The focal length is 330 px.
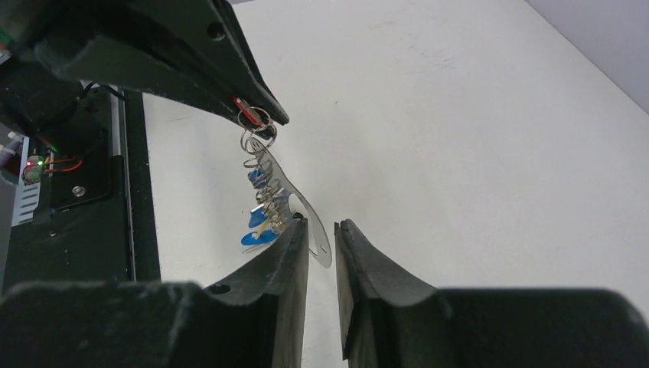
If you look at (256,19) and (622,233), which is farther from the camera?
(256,19)

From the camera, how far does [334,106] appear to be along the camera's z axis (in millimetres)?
493

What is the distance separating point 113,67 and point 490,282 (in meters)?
0.40

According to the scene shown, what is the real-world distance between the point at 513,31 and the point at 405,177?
37.5 cm

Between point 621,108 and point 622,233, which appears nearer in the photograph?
point 622,233

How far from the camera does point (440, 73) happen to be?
0.53m

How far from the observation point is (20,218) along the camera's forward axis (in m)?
0.41

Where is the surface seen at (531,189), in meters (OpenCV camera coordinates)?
(0.280, 0.008, 0.426)

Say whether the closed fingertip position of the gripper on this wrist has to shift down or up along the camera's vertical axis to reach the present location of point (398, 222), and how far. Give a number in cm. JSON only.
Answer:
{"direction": "down", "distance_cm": 3.0}

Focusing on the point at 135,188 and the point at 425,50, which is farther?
the point at 425,50

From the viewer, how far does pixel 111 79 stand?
5.04 inches

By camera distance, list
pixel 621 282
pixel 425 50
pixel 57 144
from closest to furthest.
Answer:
pixel 621 282 → pixel 57 144 → pixel 425 50

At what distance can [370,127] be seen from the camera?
18.67 inches

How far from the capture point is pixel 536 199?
41.9 cm

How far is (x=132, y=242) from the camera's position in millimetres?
394

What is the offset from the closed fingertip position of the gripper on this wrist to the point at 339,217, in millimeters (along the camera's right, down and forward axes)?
(27, 23, 259)

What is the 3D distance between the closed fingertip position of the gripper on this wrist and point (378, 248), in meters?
0.26

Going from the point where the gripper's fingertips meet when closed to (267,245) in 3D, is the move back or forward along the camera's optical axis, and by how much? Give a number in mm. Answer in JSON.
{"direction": "forward", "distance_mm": 241}

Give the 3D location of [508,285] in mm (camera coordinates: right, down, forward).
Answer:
(217, 116, 369)

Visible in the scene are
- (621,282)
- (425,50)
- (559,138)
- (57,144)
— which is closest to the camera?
(621,282)

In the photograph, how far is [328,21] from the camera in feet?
1.94

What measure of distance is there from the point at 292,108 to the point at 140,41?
37.0cm

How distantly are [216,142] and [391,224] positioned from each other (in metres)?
0.26

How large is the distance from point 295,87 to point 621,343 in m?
0.51

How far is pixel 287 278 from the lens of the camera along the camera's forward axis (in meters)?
0.08

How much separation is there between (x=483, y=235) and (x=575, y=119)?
255mm

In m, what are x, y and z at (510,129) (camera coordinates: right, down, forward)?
(0.280, -0.078, 0.472)
